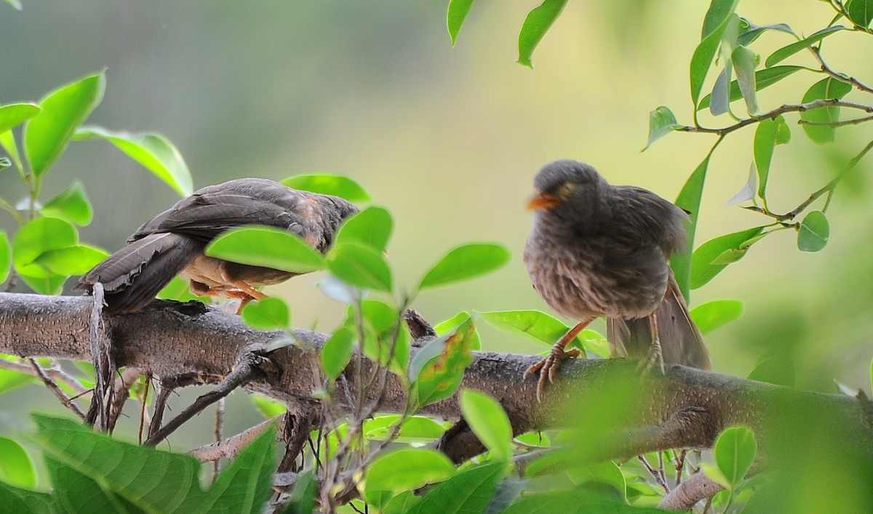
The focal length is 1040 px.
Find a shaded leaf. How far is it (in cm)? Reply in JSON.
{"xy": [266, 249], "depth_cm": 58.1}
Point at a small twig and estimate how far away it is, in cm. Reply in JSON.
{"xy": [208, 399], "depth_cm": 70.3}
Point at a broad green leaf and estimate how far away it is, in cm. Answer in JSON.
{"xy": [693, 209], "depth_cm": 74.7}
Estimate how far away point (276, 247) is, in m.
0.58
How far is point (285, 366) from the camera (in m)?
0.81
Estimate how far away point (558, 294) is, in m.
0.97
